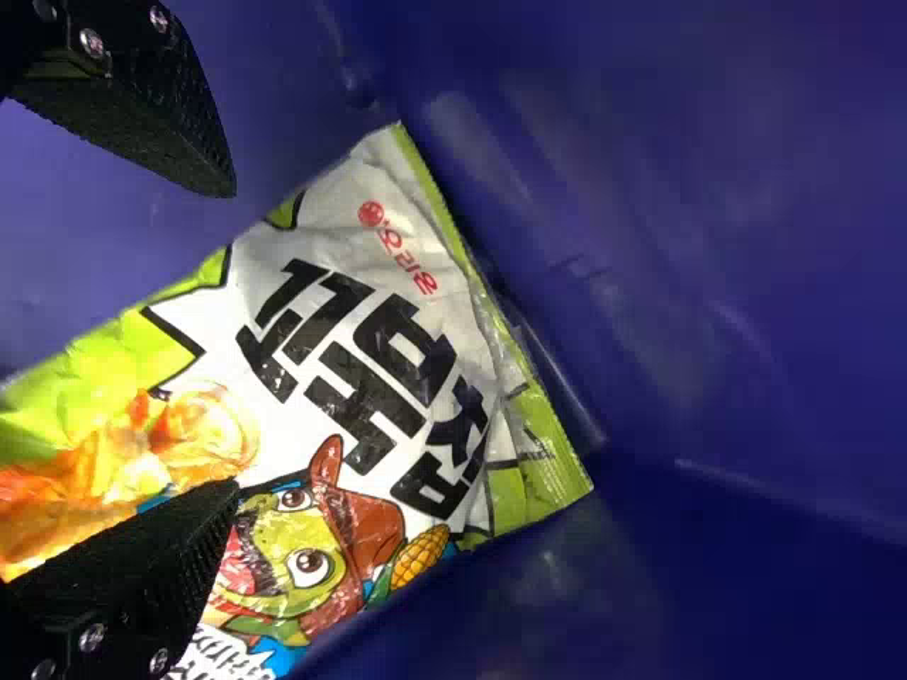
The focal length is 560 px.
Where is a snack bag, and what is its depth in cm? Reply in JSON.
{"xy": [335, 364], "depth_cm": 19.0}
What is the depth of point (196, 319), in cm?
20.5
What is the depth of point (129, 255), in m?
0.231
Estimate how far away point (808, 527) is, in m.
0.152
